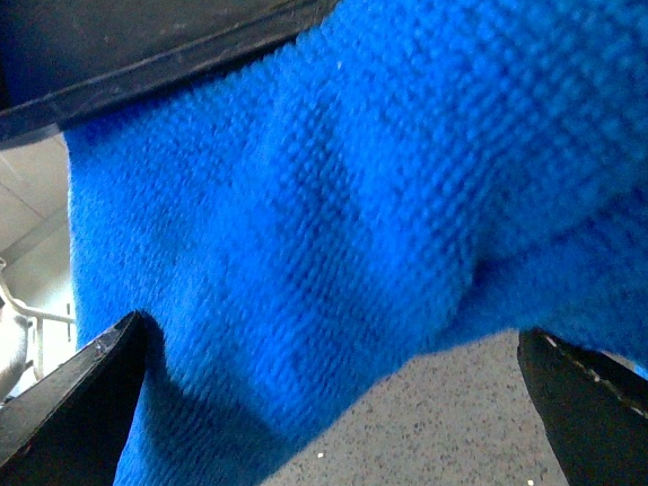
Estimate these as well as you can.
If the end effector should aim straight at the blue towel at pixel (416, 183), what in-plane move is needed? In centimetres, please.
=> 0.8 right, 4.7 up
